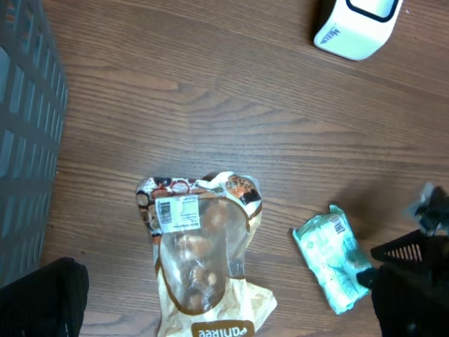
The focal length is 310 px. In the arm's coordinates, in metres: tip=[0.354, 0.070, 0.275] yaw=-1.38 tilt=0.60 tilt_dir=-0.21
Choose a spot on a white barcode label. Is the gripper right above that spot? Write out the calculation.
White barcode label: pixel (177, 209)
Where the gripper would land: (167, 219)
Offset right in the image ≈ 0.009 m
Offset up in the image ≈ 0.011 m
Image right, in the arm's axes = (cos(yaw), sin(yaw)) = (cos(-1.38), sin(-1.38)) = (0.190, -0.982)
Image up, in the arm's axes = (-sin(yaw), cos(yaw)) = (0.982, 0.190)
Move = offset right × image right + offset up × image up = 0.009 × (0.190, -0.982) + 0.011 × (0.982, 0.190) = (0.013, -0.007) m
Goal = tip + move = (0.354, 0.070) + (0.013, -0.007) = (0.367, 0.063) m
Length of the move = √(0.013² + (-0.007)²) = 0.015 m
Lined up (within 0.02 m)? 0.015 < 0.02, so yes
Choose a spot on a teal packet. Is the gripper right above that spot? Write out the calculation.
Teal packet: pixel (335, 257)
Where the gripper would land: (167, 219)
Offset right in the image ≈ 0.212 m
Offset up in the image ≈ -0.051 m
Image right, in the arm's axes = (cos(yaw), sin(yaw)) = (cos(-1.38), sin(-1.38)) = (0.190, -0.982)
Image up, in the arm's axes = (-sin(yaw), cos(yaw)) = (0.982, 0.190)
Move = offset right × image right + offset up × image up = 0.212 × (0.190, -0.982) + (-0.051) × (0.982, 0.190) = (-0.010, -0.218) m
Goal = tip + move = (0.354, 0.070) + (-0.010, -0.218) = (0.344, -0.148) m
Length of the move = √((-0.010)² + (-0.218)²) = 0.218 m
Lined up (within 0.02 m)? 0.218 ≥ 0.02, so no
